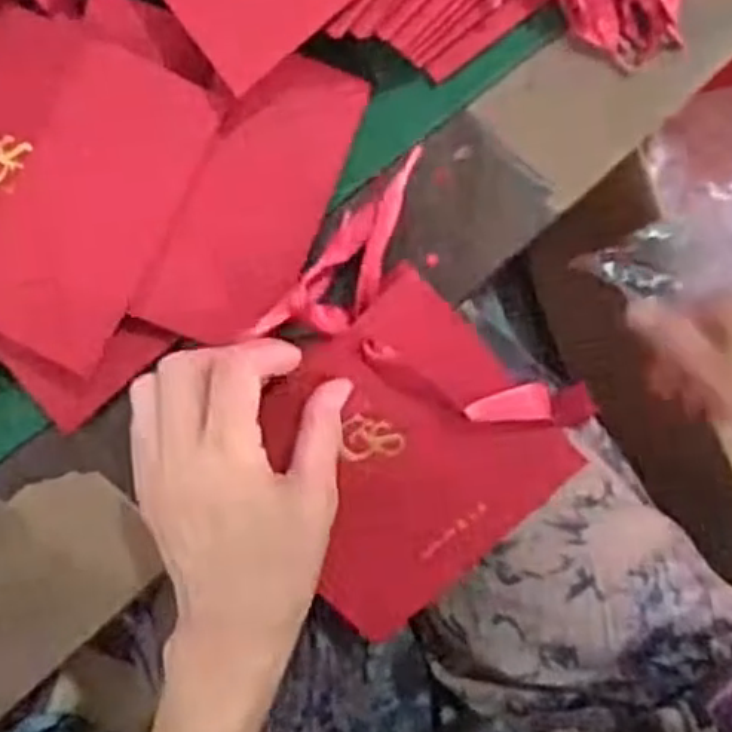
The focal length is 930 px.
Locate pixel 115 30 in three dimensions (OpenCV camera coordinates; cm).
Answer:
(-11.8, -15.7, 41.9)

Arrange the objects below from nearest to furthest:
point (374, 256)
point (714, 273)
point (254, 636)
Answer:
point (254, 636) → point (374, 256) → point (714, 273)

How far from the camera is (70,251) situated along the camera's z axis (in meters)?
0.414

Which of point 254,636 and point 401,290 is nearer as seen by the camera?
point 254,636

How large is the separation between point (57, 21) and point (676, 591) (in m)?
0.421

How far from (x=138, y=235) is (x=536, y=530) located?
245mm

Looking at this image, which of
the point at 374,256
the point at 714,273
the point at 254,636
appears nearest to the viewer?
the point at 254,636

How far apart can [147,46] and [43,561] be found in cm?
25.4

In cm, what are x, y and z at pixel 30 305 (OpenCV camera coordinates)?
(-15.4, -2.8, 41.5)

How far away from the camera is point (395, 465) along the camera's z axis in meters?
0.444

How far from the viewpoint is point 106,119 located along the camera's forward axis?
1.367 feet

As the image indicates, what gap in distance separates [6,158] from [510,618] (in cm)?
33.9

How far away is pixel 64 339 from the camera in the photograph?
16.28 inches

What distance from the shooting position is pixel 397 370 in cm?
42.0

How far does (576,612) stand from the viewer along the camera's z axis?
0.488m

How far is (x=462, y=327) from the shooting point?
0.430 m

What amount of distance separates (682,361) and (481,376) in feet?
0.322

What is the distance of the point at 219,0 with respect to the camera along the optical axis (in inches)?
15.17

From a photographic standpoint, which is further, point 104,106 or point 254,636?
point 104,106

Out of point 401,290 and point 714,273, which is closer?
point 401,290

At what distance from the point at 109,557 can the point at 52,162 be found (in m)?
0.192

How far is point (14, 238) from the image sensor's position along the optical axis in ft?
1.369

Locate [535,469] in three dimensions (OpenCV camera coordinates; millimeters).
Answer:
(80, 49, 461)
